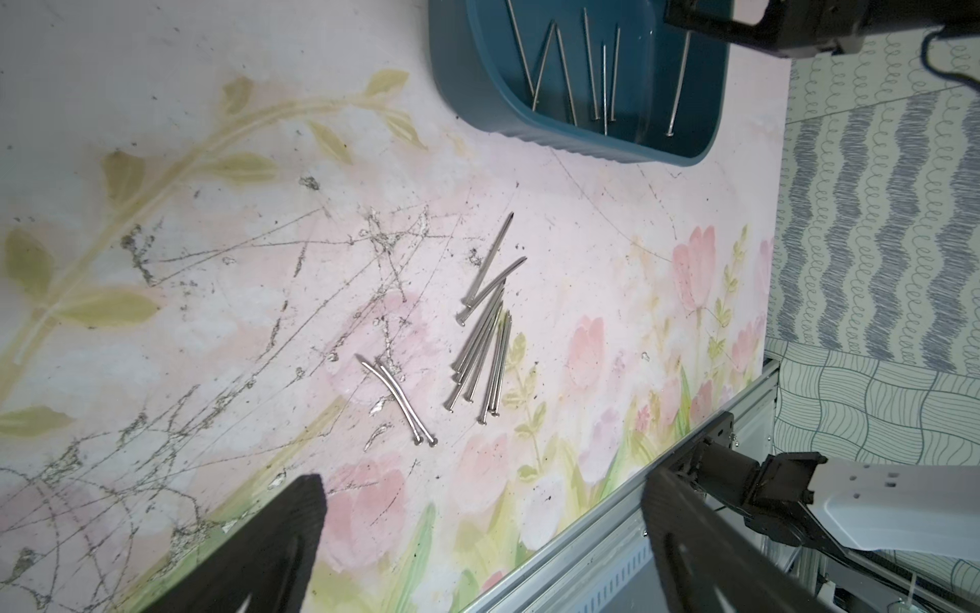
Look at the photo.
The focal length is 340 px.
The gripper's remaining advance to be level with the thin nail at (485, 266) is 17.2 centimetres.
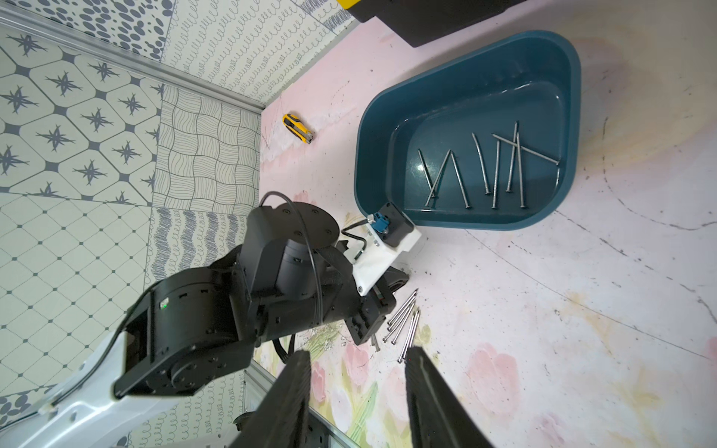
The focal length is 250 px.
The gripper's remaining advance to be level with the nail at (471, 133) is 25.9 centimetres.
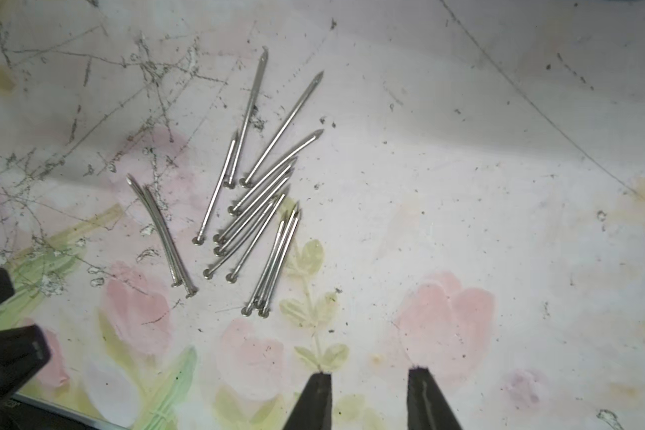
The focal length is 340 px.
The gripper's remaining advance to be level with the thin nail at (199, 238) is 11.8 centimetres.
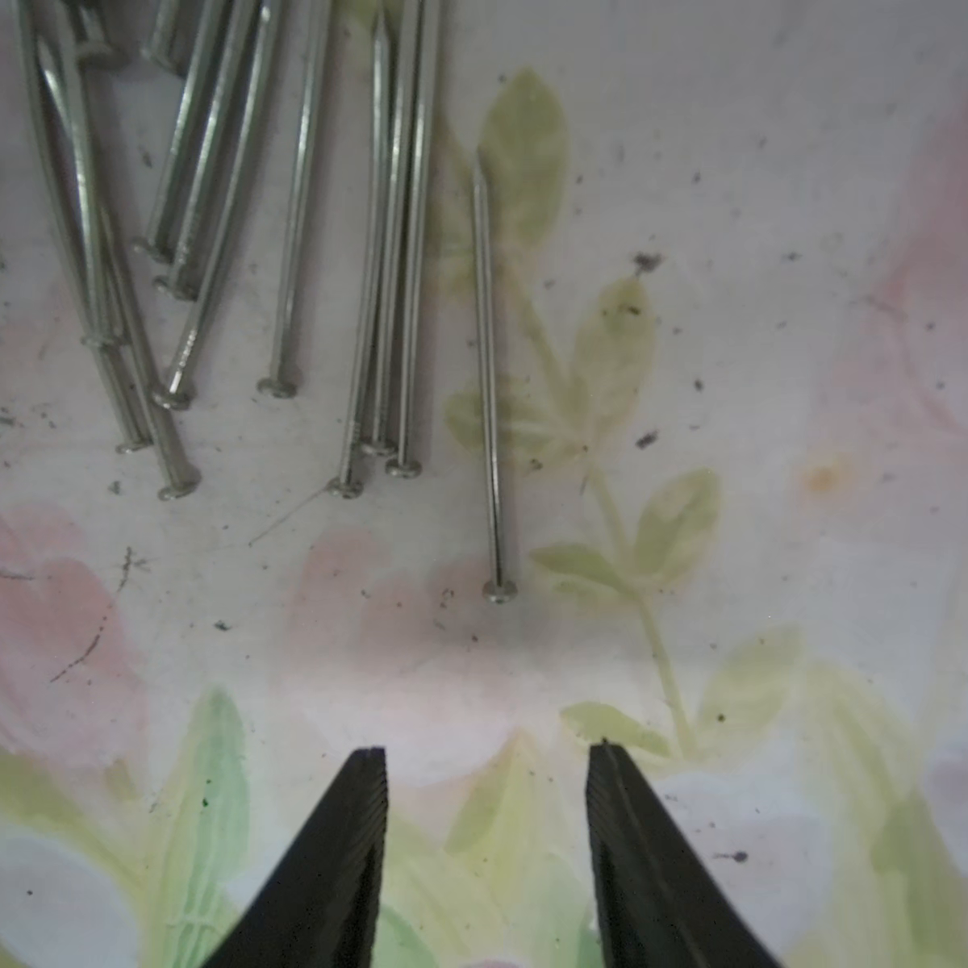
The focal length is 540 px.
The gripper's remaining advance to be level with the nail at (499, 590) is 2.8 centimetres.
